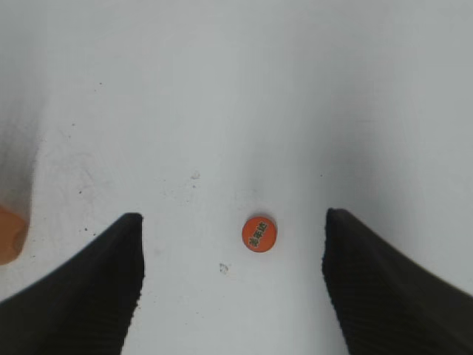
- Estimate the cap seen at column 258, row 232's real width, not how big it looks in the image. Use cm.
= 2.9
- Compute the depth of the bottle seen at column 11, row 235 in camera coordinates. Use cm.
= 32.2
